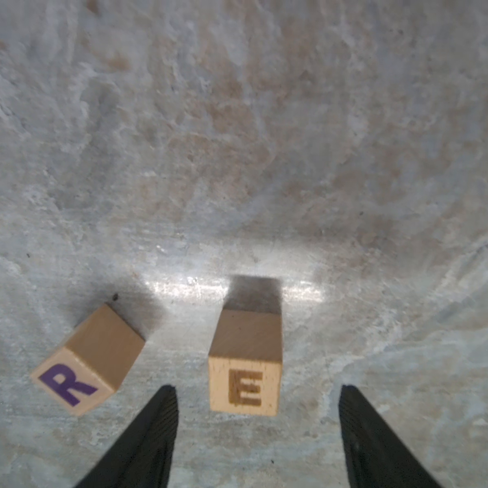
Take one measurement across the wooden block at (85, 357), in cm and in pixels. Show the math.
Actual size ≈ 3.0 cm
Edge pixels: (66, 338), (117, 389)
Size in the image = sqrt((117 - 66)^2 + (389 - 338)^2) = 72 px
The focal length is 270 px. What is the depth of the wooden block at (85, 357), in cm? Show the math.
Depth = focal length * actual size / size in the image = 270 * 3.0 / 72 = 11.2 cm
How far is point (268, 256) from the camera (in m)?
0.124
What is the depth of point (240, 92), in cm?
10.0
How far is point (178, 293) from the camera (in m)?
0.134
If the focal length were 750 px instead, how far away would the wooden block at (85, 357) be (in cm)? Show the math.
Depth = focal length * actual size / size in the image = 750 * 3.0 / 72 = 31.2 cm
